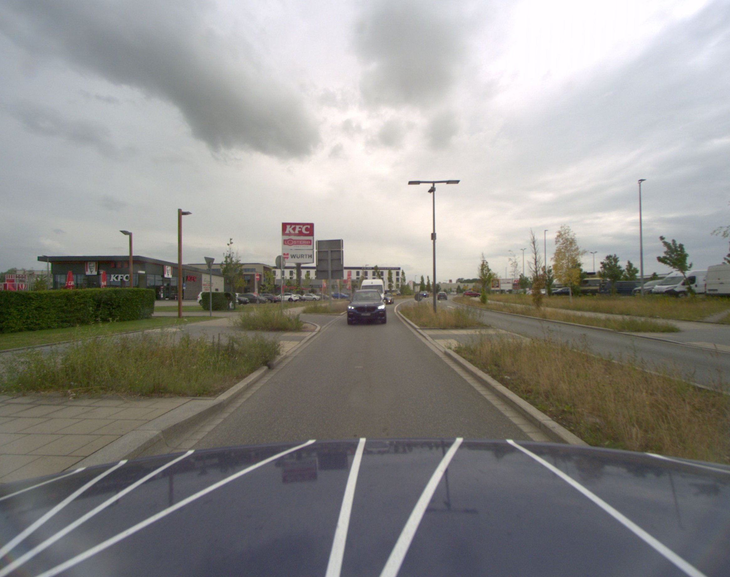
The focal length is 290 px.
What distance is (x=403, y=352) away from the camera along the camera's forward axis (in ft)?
24.9

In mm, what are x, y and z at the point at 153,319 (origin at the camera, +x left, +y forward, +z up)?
(11473, 15437, -1688)

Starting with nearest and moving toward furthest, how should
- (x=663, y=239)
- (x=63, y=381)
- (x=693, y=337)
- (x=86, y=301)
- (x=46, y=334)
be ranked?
1. (x=63, y=381)
2. (x=46, y=334)
3. (x=693, y=337)
4. (x=86, y=301)
5. (x=663, y=239)

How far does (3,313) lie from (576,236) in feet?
112

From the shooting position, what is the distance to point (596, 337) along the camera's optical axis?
1040 centimetres

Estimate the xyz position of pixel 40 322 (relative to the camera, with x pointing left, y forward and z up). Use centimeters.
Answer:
(1121, 979, -119)

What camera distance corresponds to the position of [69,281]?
38363 millimetres

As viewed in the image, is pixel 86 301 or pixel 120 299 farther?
pixel 120 299

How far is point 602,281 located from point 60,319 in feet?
158

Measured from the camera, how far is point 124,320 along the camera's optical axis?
42.1ft

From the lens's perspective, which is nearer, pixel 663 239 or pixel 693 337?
pixel 693 337

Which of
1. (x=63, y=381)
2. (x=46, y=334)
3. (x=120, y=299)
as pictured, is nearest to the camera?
(x=63, y=381)

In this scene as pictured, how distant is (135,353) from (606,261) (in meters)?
37.9

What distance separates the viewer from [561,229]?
85.9 feet

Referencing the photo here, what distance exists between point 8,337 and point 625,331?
821 inches

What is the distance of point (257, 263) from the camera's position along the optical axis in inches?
3143

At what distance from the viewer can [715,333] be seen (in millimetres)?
10906

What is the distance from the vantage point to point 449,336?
9794 millimetres

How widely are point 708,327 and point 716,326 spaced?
1.49 ft

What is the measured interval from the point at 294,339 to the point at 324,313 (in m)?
10.4

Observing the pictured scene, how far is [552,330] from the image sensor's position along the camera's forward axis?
479 inches

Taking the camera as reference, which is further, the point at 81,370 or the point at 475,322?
the point at 475,322

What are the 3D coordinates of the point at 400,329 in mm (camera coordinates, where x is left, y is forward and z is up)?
(-1488, 12000, -1745)
